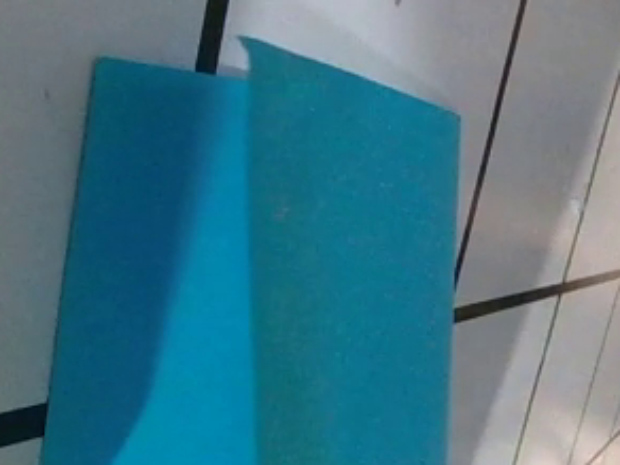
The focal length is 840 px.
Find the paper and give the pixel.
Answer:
(274, 311)

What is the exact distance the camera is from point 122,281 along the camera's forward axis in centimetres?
8.8

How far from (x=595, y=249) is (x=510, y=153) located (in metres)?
0.119

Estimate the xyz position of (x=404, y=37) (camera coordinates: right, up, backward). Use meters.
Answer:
(0.015, 0.031, -0.137)

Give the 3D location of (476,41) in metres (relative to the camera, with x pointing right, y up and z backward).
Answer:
(0.031, 0.036, -0.163)

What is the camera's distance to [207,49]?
96mm

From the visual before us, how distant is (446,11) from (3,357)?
0.329 feet

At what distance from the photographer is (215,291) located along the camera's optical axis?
0.094 metres

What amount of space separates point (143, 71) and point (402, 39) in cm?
6.3

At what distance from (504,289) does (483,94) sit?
0.217 feet

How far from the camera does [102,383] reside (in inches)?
3.51

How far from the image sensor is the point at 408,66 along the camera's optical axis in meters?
0.141

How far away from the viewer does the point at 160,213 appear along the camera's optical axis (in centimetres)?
8.8

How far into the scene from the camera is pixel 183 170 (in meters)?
0.089

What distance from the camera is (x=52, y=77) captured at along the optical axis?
77 mm
